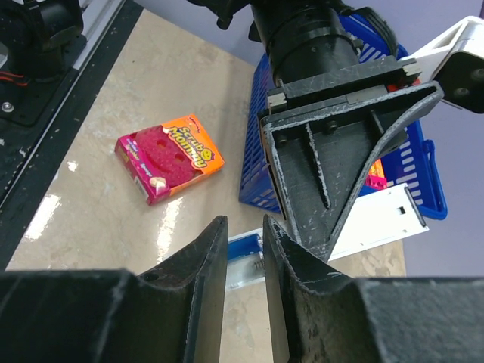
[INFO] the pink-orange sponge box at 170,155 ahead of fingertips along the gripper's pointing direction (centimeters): 25
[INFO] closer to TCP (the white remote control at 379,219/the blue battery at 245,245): blue battery
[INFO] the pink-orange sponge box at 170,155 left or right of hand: left
